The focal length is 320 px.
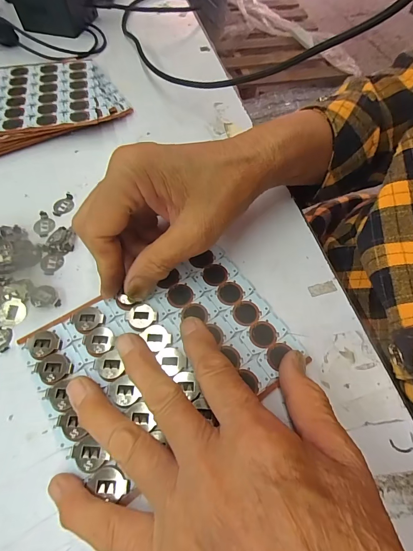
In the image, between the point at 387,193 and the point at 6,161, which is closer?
the point at 387,193

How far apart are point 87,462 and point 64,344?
0.071 meters

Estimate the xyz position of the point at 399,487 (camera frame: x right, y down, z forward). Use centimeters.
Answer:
(10.4, 11.4, 17.0)

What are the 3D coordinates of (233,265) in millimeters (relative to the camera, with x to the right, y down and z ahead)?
(20, -7, 235)

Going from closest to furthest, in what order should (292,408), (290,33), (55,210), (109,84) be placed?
(292,408), (55,210), (109,84), (290,33)

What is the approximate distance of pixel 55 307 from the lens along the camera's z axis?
0.710 ft

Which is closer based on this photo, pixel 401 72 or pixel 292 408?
pixel 292 408

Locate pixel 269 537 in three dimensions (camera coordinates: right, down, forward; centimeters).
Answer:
(2.2, 9.3, 11.3)

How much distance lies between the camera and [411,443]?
0.594 feet

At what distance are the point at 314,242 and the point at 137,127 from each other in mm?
209

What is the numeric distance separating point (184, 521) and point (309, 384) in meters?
0.089

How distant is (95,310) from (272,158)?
152 mm

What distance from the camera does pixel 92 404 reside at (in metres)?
0.170

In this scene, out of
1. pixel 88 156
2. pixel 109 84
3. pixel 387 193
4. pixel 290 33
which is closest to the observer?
pixel 387 193

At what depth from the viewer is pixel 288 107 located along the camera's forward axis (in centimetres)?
161.7

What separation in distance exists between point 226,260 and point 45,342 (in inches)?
5.28

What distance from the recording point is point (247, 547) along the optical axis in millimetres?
114

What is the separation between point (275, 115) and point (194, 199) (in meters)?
1.678

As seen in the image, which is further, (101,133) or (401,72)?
(101,133)

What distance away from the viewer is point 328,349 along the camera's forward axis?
0.208m

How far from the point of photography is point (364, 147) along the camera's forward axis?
23.7cm

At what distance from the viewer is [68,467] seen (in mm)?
171

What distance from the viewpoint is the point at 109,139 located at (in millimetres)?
310
